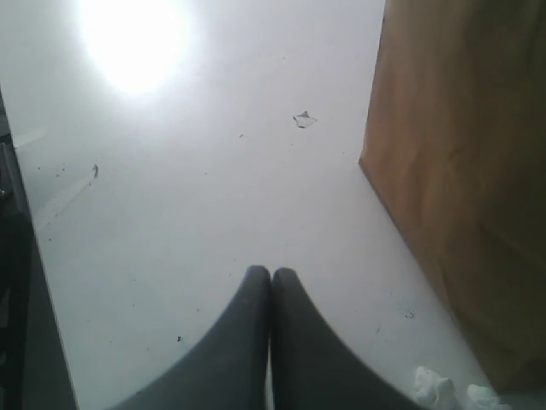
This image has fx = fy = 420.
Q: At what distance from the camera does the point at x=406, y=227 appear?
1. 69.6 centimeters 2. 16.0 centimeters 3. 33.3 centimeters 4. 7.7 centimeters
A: 3. 33.3 centimeters
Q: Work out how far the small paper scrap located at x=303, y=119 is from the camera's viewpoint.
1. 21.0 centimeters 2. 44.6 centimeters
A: 2. 44.6 centimeters
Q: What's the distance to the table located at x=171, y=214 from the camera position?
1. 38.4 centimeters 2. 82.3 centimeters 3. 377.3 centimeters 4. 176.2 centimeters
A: 1. 38.4 centimeters
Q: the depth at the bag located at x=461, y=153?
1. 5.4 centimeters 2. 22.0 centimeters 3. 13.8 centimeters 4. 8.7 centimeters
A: 2. 22.0 centimeters
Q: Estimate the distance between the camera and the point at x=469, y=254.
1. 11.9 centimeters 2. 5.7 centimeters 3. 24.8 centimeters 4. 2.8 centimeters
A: 3. 24.8 centimeters
